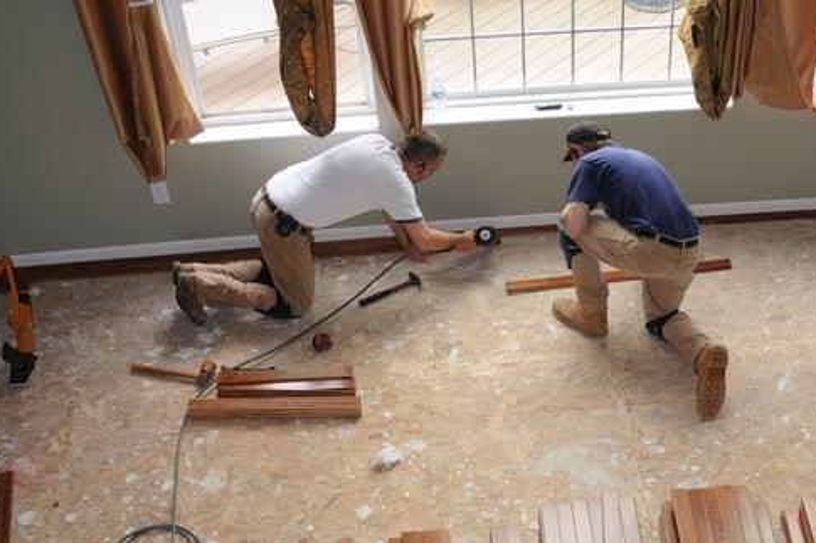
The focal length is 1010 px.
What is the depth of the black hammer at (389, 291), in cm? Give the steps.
Opposite edges: (358, 300), (420, 278)
Real size across the line of sight ≈ 31.7 cm
Apparent size = √((420 - 358)² + (300 - 278)²) = 66 px
Distance from the camera = focal length · real size / apparent size = 1010 · 31.7 / 66 = 485.1 cm
